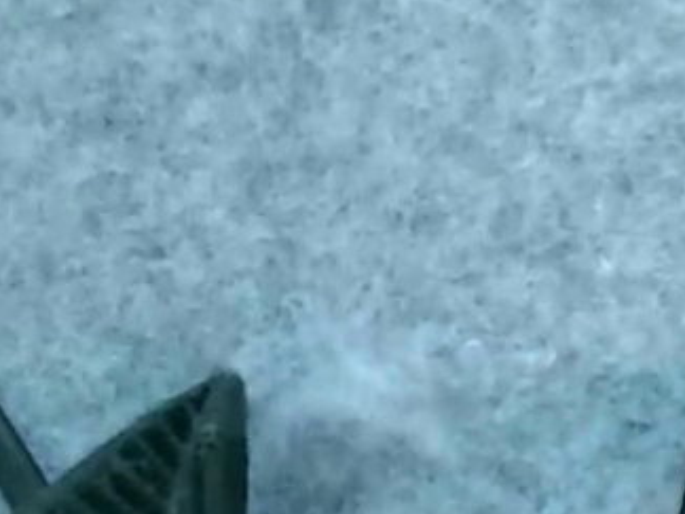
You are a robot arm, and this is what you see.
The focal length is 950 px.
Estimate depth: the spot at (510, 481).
That's 0.12 metres.
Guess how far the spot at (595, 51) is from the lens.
Depth: 0.12 metres.
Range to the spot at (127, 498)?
Depth: 0.10 metres.
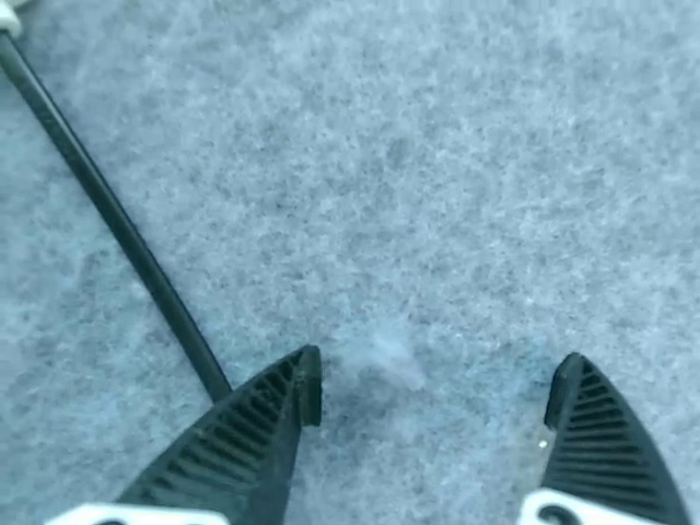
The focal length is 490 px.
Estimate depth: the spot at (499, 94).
That's 0.12 metres.
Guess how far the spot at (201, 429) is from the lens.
Depth: 0.09 metres.
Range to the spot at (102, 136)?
Depth: 0.12 metres.
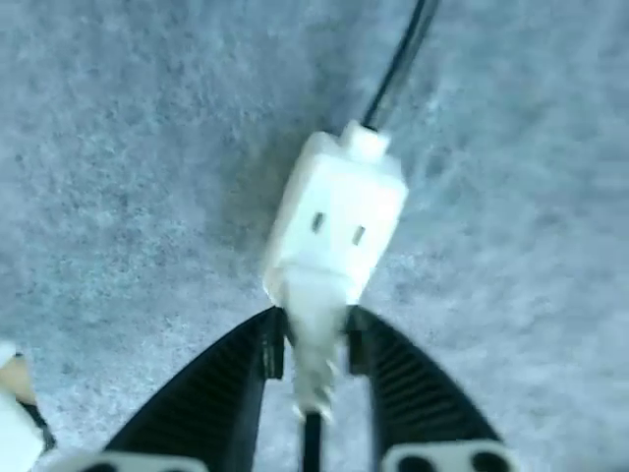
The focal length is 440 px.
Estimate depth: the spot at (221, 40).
That's 0.11 metres.
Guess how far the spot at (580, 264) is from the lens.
Depth: 0.13 metres.
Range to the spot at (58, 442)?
Depth: 0.19 metres.
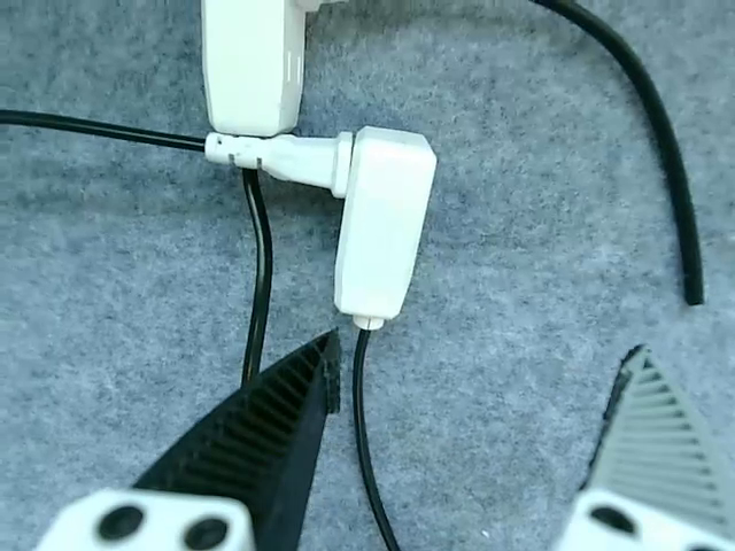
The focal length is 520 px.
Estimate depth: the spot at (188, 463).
That's 0.09 metres.
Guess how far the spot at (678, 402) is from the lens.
Depth: 0.10 metres.
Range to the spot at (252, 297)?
Depth: 0.17 metres.
